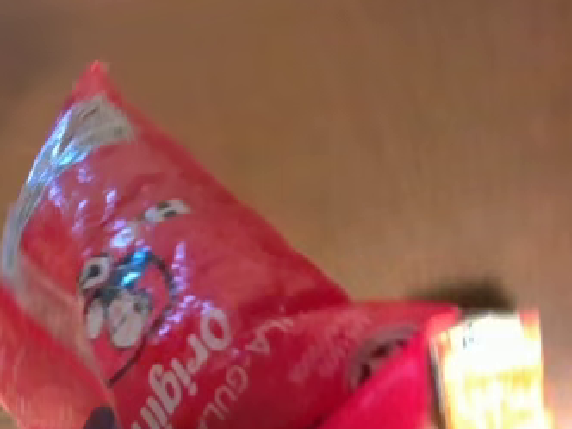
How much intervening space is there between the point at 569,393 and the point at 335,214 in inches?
6.39

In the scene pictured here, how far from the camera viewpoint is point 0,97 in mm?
350

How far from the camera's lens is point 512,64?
35.2cm

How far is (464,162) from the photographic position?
349mm

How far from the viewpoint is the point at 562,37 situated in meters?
0.353

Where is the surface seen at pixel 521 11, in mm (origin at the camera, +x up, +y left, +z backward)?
(116, -131, -354)

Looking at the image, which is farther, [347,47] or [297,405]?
[347,47]

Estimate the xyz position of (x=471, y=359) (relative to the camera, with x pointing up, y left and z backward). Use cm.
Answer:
(-8.1, -10.1, -33.5)

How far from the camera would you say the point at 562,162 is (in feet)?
1.146

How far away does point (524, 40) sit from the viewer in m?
0.353

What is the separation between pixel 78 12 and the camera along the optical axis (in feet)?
1.156

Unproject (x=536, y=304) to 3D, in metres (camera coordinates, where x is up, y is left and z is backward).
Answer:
(-0.051, -0.138, -0.345)

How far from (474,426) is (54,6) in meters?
0.366

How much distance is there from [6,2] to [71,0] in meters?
0.047

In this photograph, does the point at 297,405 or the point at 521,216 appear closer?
the point at 297,405

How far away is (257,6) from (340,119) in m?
0.088

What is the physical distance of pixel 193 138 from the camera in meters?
0.348

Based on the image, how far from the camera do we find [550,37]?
1.158 ft

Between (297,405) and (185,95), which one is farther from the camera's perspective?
(185,95)

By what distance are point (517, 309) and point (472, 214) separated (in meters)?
0.059

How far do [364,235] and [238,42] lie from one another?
14.1 centimetres
